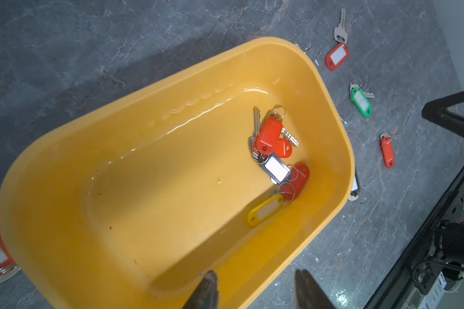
Q1. In the wrist camera's image, what's the vertical gap between the red-tagged key at (270, 132) and the gripper's pointing direction? [inches] Use signs: + is down.
A1. -1.0

Q2. Distance from the jaw tips to the red-tagged key at (270, 132) along the approach axis? [inches]
A2. 6.0

Q3. How far does the TCP still need to travel forward to reach the level of the yellow-tagged key at (272, 204)? [inches]
A3. 4.7

Q4. Along the approach direction, how far must the gripper still advance to reach the red tag at (336, 57)? [inches]
A4. 10.0

Q5. Gripper-to-red tag at (336, 57) alignment offset, please. [inches] Count right and down as positive.
A5. [4.6, -4.0]

